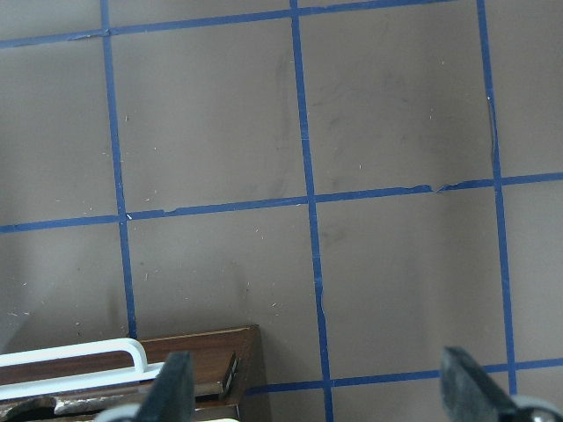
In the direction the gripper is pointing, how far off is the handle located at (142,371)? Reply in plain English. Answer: Along the tool axis, the handle located at (142,371) sits beyond the tool tip by 22.3 centimetres.
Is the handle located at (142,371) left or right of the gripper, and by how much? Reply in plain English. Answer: Centering the tool tip on the handle located at (142,371) calls for a sideways translation of 15.1 centimetres left.
